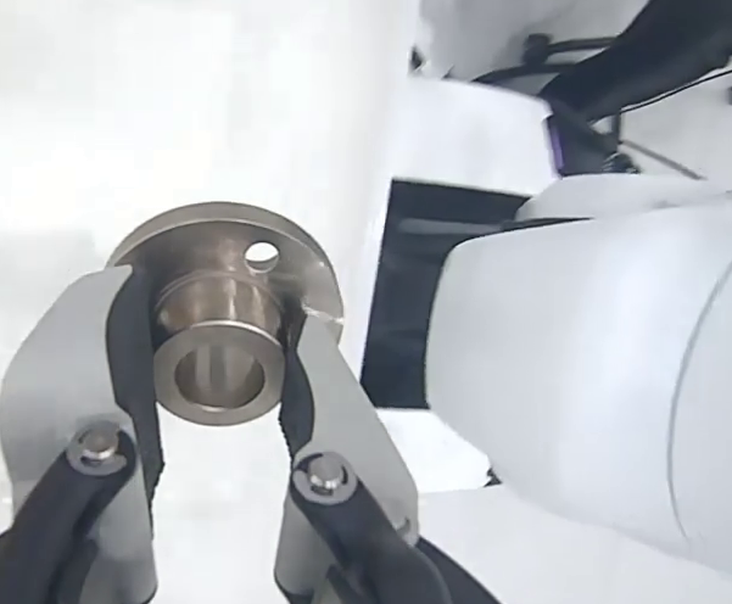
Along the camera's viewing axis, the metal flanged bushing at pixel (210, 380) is 12cm out.
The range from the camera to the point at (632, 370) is 33cm.
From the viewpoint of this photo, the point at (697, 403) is 31cm away.
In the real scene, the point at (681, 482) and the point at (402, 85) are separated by 25cm, point to point.
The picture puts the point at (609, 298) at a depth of 34cm.
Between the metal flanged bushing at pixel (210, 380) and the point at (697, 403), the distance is 27cm.
